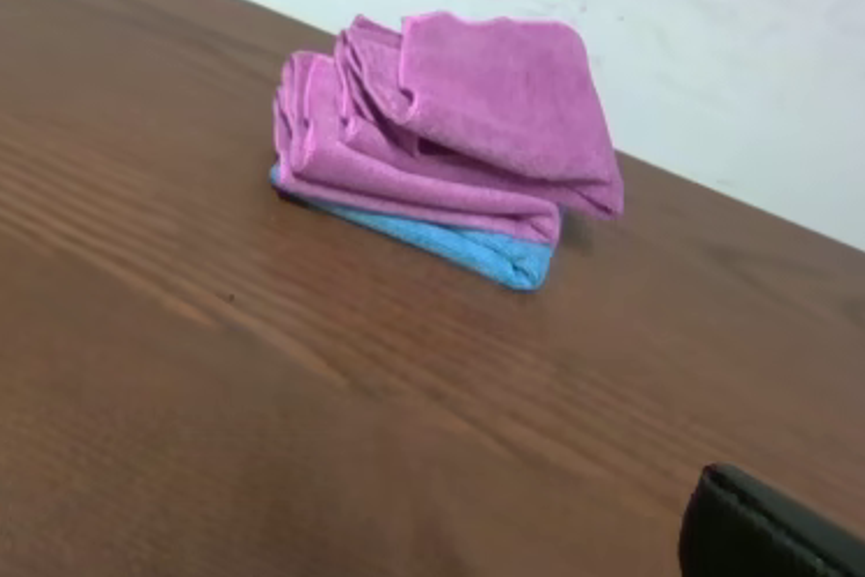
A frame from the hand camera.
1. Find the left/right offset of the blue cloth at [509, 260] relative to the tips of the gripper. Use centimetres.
9.4 cm right, more or less.
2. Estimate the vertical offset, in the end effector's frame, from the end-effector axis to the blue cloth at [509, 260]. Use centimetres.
The gripper's vertical error to the blue cloth at [509, 260], expressed in its own frame, is 11.8 cm down.
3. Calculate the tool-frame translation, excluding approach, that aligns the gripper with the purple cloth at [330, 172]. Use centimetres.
The gripper should go 0.1 cm left and 7.2 cm down.
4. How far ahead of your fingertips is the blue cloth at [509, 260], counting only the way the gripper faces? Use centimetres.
28.3 cm or so.
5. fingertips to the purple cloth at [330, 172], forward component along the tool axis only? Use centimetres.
It's 29.2 cm.
